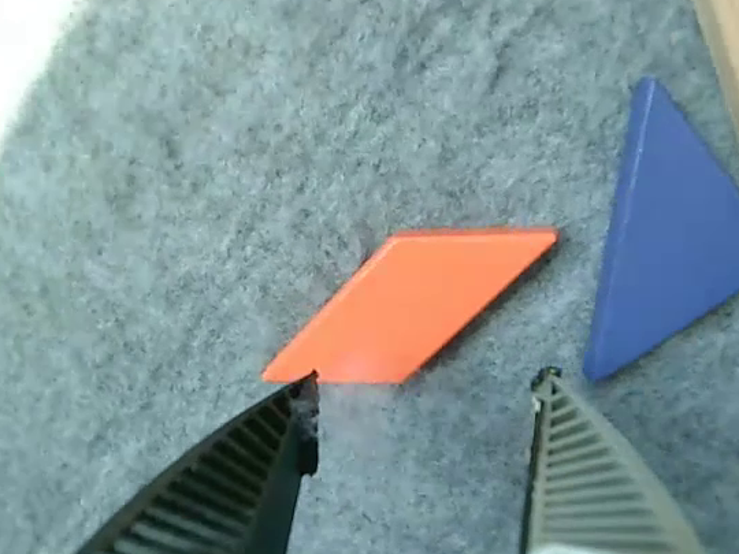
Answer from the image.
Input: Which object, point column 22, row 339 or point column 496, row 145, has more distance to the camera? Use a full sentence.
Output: From the camera's viewpoint, the farther of point column 22, row 339 and point column 496, row 145 is point column 22, row 339.
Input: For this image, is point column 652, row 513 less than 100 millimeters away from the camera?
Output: yes
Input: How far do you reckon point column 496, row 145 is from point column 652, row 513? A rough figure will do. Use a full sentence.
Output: A straight line from point column 496, row 145 to point column 652, row 513 would be 82 millimeters long.
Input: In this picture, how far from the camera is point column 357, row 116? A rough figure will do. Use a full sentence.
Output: The camera sees point column 357, row 116 at a depth of 140 millimeters.
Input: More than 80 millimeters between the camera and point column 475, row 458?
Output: yes
